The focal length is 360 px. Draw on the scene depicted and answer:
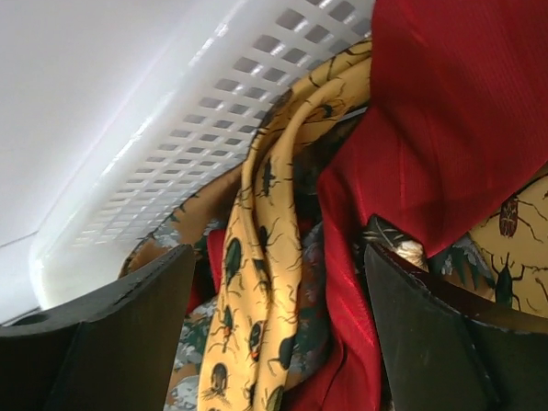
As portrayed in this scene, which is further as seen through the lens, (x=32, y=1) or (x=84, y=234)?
(x=84, y=234)

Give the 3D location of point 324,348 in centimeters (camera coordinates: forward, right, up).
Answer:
(22.1, 3.1, -8.8)

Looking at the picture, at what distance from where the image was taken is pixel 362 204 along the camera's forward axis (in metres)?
0.167

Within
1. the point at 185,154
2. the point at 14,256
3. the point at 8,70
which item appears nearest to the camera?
the point at 8,70

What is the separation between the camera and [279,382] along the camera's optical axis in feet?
0.655

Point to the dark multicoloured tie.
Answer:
[309,331]

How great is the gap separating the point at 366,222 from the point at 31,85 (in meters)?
0.143

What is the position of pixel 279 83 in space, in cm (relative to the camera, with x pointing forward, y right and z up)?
(14.0, 0.2, 4.8)

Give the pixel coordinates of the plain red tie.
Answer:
(445, 124)

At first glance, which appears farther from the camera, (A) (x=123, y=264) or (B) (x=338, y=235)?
(A) (x=123, y=264)

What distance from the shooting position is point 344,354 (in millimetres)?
221

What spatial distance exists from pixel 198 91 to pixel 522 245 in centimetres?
12.9

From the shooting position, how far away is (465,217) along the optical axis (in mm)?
142

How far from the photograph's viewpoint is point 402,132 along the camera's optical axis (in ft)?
0.486

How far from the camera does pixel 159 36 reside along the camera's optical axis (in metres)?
0.120

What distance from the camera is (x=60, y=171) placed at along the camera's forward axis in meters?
0.172

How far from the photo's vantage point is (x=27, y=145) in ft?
0.489

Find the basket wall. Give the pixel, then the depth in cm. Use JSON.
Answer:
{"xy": [215, 124], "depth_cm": 15.3}

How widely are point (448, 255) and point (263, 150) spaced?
0.299 ft

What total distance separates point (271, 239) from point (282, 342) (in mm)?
60
